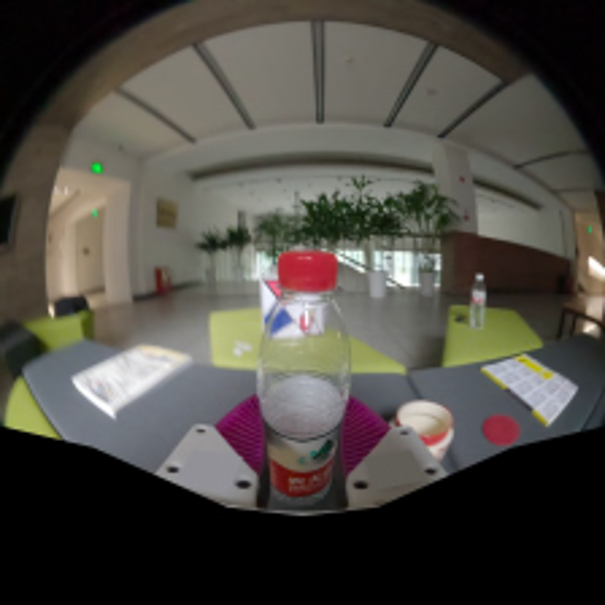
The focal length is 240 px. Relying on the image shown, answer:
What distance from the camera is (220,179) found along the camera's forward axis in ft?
17.764

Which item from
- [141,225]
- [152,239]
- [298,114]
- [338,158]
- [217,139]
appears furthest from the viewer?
[338,158]

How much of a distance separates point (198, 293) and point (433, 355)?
456.5cm

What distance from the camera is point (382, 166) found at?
4681 millimetres

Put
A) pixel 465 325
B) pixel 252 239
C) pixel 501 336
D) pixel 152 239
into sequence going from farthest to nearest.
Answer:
pixel 252 239 > pixel 152 239 > pixel 465 325 > pixel 501 336

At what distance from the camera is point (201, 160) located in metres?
4.273

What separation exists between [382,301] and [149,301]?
4.229m

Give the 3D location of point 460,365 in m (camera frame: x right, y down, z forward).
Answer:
(0.440, 0.179, 0.533)

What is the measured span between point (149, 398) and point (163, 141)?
4705 millimetres

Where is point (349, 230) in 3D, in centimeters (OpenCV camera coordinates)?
(70.8, -107.1, 342.8)

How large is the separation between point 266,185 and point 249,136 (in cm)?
297.3

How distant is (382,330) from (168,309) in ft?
10.001

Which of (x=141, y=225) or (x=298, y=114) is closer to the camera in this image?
(x=298, y=114)

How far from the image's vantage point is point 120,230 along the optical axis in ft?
11.302

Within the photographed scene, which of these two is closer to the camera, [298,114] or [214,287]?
[298,114]

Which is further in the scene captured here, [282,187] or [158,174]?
[282,187]

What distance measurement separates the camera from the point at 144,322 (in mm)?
2502

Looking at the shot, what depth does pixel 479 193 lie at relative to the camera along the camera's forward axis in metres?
4.914

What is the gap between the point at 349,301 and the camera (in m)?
3.545

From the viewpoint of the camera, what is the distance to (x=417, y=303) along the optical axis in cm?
322.2

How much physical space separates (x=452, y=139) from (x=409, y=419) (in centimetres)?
488.1

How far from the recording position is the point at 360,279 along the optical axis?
5014 millimetres

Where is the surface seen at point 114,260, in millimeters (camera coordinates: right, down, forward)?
(-3794, -827, 3552)
